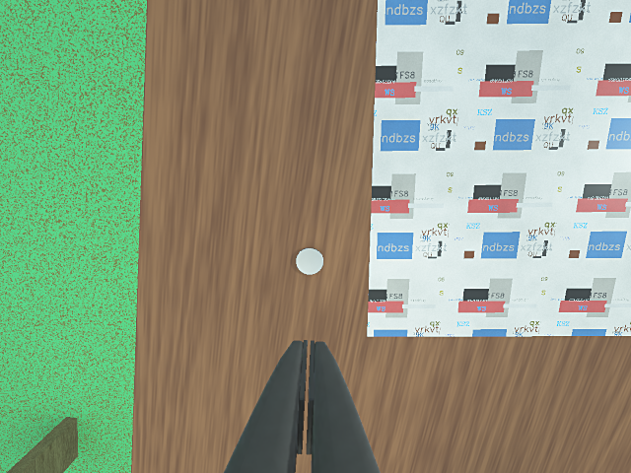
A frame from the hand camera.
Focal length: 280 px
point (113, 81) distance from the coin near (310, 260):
48 inches.
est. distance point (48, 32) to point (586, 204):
60 inches.
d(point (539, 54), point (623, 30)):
2 inches.
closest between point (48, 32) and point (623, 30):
Point (623, 30).
